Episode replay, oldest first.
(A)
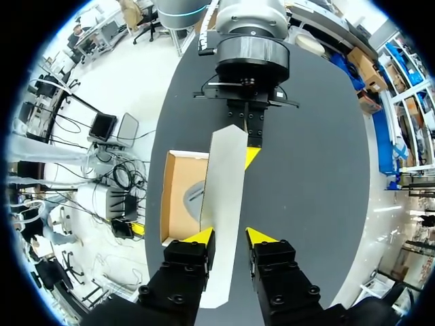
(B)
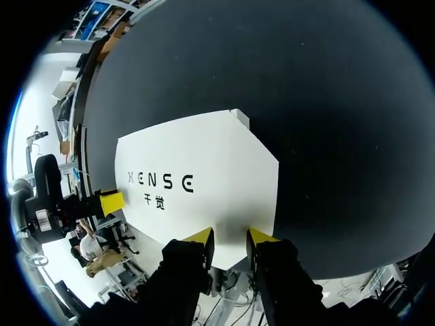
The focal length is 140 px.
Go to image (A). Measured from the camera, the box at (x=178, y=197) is 30 centimeters away.
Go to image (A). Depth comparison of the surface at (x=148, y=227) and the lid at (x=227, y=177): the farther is the surface at (x=148, y=227).
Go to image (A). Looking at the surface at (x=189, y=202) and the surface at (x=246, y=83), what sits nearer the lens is the surface at (x=246, y=83).
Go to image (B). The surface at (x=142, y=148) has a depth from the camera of 15 centimeters.
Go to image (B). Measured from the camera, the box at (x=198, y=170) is 12 centimeters away.
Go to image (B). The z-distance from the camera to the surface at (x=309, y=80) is 11 centimeters.
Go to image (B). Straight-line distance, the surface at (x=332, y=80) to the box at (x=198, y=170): 17 centimeters.
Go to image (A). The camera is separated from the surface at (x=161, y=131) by 30 centimeters.
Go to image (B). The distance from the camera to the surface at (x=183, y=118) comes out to 12 centimeters.
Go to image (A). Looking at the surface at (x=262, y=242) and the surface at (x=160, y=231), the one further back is the surface at (x=160, y=231).
